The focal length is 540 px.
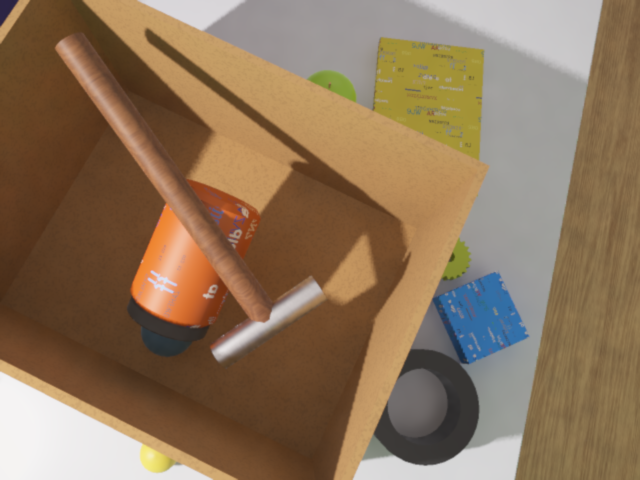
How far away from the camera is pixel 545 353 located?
128.1cm

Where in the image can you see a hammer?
(190, 211)

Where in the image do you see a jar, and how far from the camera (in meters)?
[184,273], 0.477 meters

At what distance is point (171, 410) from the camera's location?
49.0cm

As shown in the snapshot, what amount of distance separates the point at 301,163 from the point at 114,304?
0.263 meters

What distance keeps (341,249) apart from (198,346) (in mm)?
195

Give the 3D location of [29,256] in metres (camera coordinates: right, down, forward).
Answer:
(-0.329, 0.019, 0.615)

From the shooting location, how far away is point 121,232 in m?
0.625

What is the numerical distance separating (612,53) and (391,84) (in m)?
1.087

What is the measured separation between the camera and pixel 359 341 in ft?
2.015

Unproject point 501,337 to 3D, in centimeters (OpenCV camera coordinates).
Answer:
(20.0, 10.7, 59.7)

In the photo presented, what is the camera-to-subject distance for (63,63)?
1.697ft

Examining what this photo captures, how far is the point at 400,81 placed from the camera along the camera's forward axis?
2.189ft

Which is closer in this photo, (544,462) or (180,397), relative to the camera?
(180,397)

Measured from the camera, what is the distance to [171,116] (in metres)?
0.655

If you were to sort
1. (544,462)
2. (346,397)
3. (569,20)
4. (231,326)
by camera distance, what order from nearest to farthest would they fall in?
(346,397) → (231,326) → (569,20) → (544,462)

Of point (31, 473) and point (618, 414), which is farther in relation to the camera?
point (618, 414)

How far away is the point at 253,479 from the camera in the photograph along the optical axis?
39.7 centimetres

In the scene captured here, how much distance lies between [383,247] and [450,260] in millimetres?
81
